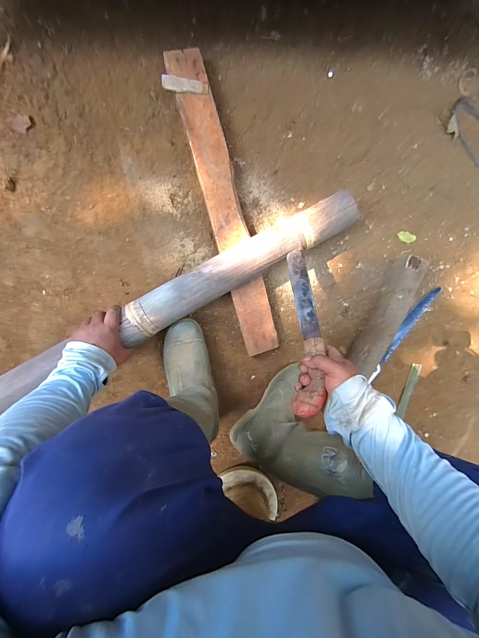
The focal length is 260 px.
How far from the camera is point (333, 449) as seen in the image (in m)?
0.47

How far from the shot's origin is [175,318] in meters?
0.55

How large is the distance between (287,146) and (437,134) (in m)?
0.46

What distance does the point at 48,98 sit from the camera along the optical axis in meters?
0.57

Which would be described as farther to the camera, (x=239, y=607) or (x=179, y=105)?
(x=179, y=105)

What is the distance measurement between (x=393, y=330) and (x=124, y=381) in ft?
2.22

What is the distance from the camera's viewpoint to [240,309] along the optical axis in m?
0.62

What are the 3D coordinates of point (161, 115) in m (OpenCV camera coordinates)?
(-0.188, -0.490, 0.615)

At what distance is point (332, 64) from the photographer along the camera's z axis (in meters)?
0.68

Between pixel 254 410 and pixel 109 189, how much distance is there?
0.63m

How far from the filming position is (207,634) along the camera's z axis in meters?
0.16

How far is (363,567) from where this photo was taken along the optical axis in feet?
0.84

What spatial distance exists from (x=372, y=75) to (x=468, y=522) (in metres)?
0.99

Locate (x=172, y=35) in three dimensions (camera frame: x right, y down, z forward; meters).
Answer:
(-0.161, -0.685, 0.617)

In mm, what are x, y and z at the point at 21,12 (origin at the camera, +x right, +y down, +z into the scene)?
(-473, -666, 555)

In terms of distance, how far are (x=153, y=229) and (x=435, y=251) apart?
788mm

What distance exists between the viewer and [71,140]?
57.9 centimetres

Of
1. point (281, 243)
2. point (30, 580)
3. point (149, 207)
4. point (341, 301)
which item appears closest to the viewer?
point (30, 580)

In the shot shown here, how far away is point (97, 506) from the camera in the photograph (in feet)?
0.59

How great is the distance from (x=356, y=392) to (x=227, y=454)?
1.475 ft

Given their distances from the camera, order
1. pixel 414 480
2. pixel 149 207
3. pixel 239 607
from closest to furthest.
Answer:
pixel 239 607, pixel 414 480, pixel 149 207

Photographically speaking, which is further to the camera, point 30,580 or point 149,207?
point 149,207

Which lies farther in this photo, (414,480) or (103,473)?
(414,480)
